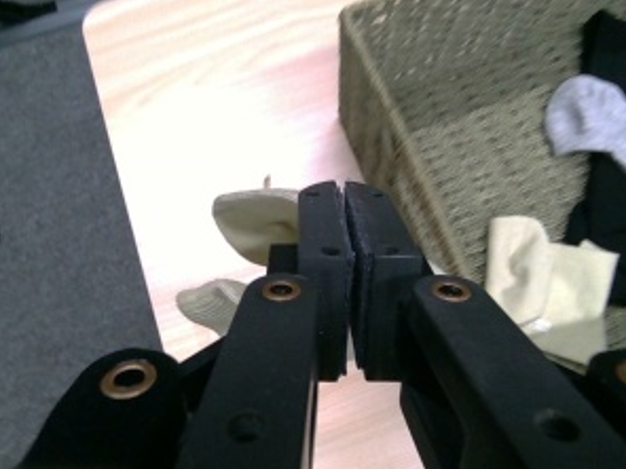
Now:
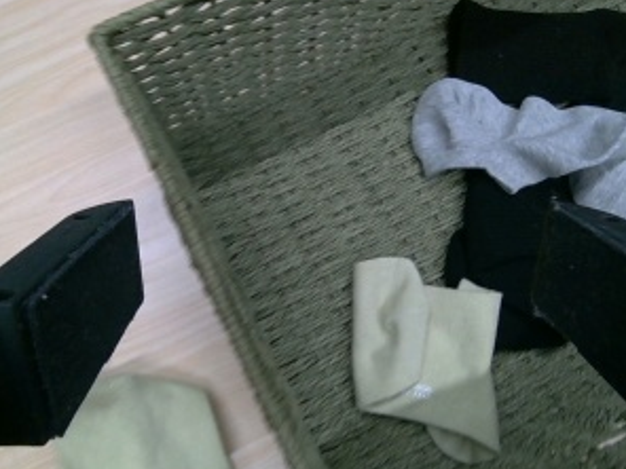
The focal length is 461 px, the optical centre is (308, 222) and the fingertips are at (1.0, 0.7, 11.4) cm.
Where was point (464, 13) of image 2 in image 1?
[600, 22]
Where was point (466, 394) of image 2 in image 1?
[581, 331]
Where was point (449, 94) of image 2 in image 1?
[585, 88]
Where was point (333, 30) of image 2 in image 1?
[494, 27]
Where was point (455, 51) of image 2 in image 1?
[589, 53]
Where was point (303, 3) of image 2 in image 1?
[483, 3]
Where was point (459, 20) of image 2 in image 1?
[596, 27]
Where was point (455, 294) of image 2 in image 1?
[577, 251]
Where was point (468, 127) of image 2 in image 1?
[599, 117]
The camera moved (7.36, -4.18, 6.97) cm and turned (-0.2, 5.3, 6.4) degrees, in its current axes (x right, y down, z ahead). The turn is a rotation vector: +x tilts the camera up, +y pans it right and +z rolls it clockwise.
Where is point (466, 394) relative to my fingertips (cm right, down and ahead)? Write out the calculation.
In image 1: (581, 331)
Lens distortion: small
With the camera's turn undone = (581, 331) rotated by (0.2, -5.3, -6.4) degrees = (536, 297)
Disparity in y = 297 - 394 = -97 px
Pixels from centre = 297 - 222 = 75 px
Depth = (focal length · move down - pixels from centre · move ahead) / disparity = (461 · (-4.18) - 75 · 6.97) / (-97) = (-1926.98 - 522.75) / (-97) = -2449.73 / (-97) = 25.3 cm
Right of the camera = (x - centre x) · depth / focal length = (466 - 308) · 25.3 / 461 = 8.7 cm
Down from the camera = (y - centre y) · depth / focal length = (394 - 222) · 25.3 / 461 = 9.4 cm
From the fingertips = (right, down, depth) - fingertips = (8.7, 9.4, 25.3) - (1.0, 0.7, 11.4) = (7.7, 8.7, 13.9) cm
Would closing now pinch that exact spot? no
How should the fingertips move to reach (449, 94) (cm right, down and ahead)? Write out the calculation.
In image 1: (585, 88)
Lens distortion: small
With the camera's turn undone = (585, 88) rotated by (0.2, -5.3, -6.4) degrees = (515, 66)
Disparity in x = 515 - 449 = 66 px
Pixels from centre = 515 - 308 = 207 px
Depth = (focal length · move right - pixels from centre · move ahead) / disparity = (461 · 7.36 - 207 · 6.97) / 66 = (3392.96 - 1442.79) / 66 = 1950.17 / 66 = 29.5 cm
Right of the camera = (x - centre x) · depth / focal length = (449 - 308) · 29.5 / 461 = 9.0 cm
Down from the camera = (y - centre y) · depth / focal length = (94 - 222) · 29.5 / 461 = -8.2 cm
From the fingertips = (right, down, depth) - fingertips = (9.0, -8.2, 29.5) - (1.0, 0.7, 11.4) = (8.0, -8.9, 18.1) cm
Would closing now pinch that exact spot? no
